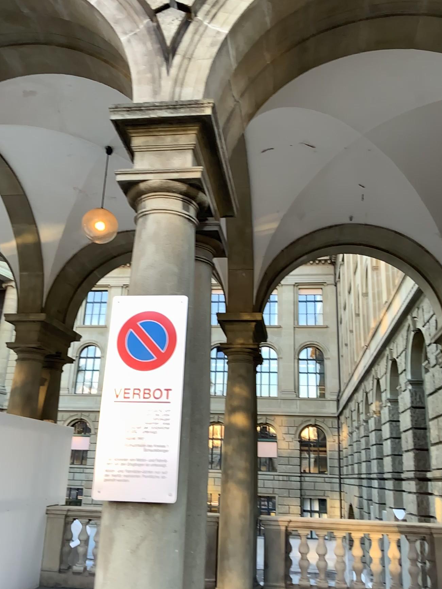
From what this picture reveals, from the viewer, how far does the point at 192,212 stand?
10.3 ft

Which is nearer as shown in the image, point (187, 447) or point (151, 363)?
point (151, 363)

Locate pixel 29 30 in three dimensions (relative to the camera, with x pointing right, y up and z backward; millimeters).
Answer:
(-1527, 2097, -4322)

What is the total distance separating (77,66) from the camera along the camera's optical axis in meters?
4.64

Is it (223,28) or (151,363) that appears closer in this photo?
(151,363)

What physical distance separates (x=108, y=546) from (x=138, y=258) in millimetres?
1435

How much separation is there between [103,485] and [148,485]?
0.23 metres

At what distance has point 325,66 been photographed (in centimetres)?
454

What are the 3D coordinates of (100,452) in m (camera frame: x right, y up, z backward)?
(-0.59, -0.77, -2.65)

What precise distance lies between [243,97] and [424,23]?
148 cm

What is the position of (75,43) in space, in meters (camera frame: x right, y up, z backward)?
(-1.16, 1.99, -4.31)

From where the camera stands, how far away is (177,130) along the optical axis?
10.5ft

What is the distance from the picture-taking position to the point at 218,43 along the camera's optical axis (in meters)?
3.45

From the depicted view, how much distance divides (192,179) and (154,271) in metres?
0.58

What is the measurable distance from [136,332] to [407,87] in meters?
3.45

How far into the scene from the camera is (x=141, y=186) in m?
3.08

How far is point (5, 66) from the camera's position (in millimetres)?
4699

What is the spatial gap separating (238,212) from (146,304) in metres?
1.51

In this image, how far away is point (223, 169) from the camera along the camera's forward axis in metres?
3.90

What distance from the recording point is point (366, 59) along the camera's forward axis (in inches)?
176
